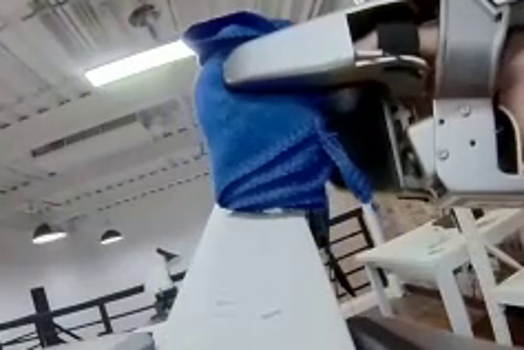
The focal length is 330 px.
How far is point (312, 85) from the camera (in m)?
0.171
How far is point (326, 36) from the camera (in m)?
0.157
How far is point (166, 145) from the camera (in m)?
4.240
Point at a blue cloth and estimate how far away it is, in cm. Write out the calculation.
Location: (273, 147)
Edges: (202, 130), (323, 102)
Apparent span = √((323 - 202)² + (130 - 102)²) = 124 px
Real span ≈ 6.9 cm
Depth = focal length × real span / apparent span = 330 × 6.9 / 124 = 18.4 cm
